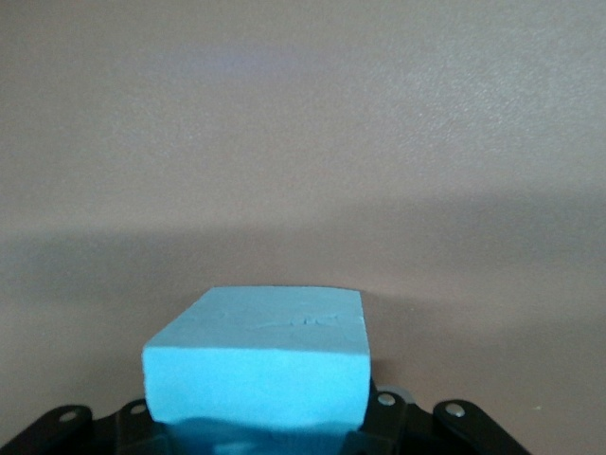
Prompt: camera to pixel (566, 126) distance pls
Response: 5.6 inches

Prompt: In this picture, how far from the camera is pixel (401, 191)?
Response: 5.8 inches

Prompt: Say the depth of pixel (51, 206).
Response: 6.0 inches

